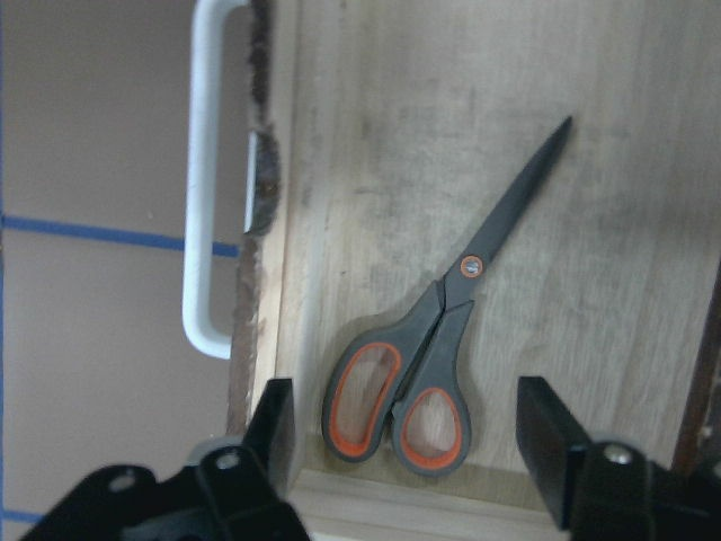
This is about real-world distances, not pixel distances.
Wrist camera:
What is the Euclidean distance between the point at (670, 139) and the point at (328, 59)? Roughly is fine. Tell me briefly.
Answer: 0.16 m or so.
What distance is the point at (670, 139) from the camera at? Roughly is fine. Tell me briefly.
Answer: 0.24 m, roughly.
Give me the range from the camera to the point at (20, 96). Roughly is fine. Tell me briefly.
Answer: It's about 0.34 m away.
